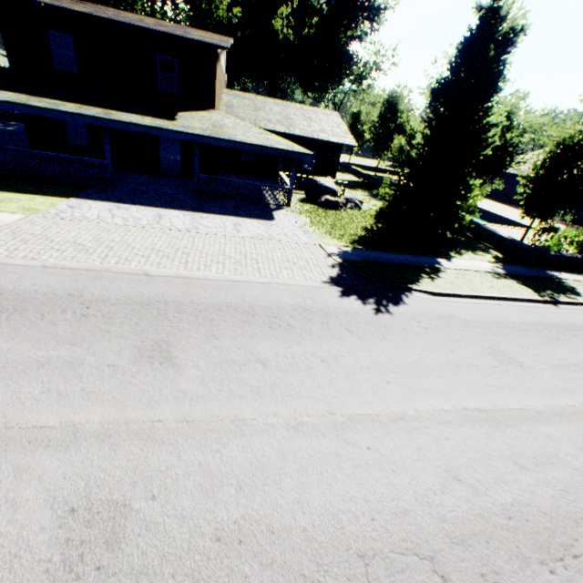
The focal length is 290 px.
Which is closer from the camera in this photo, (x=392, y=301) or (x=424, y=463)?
(x=424, y=463)

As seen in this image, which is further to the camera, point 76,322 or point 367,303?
point 367,303

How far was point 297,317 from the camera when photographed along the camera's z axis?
7.13 meters

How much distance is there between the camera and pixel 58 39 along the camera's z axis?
728 inches

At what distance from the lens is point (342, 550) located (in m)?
3.30

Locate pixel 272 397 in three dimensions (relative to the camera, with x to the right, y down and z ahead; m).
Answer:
(-0.32, 1.81, 4.96)

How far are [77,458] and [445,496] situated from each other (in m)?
4.88

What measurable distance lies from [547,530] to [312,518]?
3.19 meters

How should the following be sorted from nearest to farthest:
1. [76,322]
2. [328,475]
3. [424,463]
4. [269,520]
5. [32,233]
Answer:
[269,520]
[328,475]
[424,463]
[76,322]
[32,233]

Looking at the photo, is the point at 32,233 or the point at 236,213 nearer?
the point at 32,233

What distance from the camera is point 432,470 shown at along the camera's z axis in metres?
4.31

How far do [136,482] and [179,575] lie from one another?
1.12 m

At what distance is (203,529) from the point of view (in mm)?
3254

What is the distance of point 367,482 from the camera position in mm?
4004

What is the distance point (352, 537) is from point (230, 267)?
6.98 meters

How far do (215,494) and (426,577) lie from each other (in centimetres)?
255

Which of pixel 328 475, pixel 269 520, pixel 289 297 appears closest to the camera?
pixel 269 520

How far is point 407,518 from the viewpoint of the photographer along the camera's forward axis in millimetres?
3699

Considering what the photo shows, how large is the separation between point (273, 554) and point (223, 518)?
26.2 inches

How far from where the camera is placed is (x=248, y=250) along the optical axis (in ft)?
33.0

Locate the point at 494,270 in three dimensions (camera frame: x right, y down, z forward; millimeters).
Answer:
(8822, -932, 12688)

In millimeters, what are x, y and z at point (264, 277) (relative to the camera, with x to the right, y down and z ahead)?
(-797, -419, 8641)

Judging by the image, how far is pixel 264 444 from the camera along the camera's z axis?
422 centimetres
